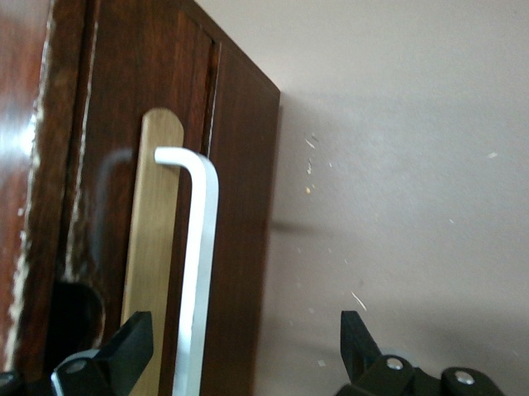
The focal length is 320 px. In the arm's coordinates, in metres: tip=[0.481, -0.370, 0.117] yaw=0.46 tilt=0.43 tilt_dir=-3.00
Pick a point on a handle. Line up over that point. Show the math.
Handle: at (202, 231)
Going straight down, the gripper lands at: (313, 278)
Error right in the image ≈ -0.006 m
Error up in the image ≈ 0.049 m
Image right, in the arm's axes = (cos(yaw), sin(yaw)) = (cos(0.46), sin(0.46)) = (0.896, 0.444)
Image up, in the arm's axes = (-sin(yaw), cos(yaw)) = (-0.444, 0.896)
Move = error right · image right + error up · image up = -0.006 · (0.896, 0.444) + 0.049 · (-0.444, 0.896) = (-0.027, 0.041) m
New position = tip + move = (0.481, -0.370) + (-0.027, 0.041) = (0.454, -0.329) m
Length of the move = √((-0.027)² + 0.041²) = 0.049 m
Lined up before the move (within 0.02 m)? 0.049 ≥ 0.02, so no
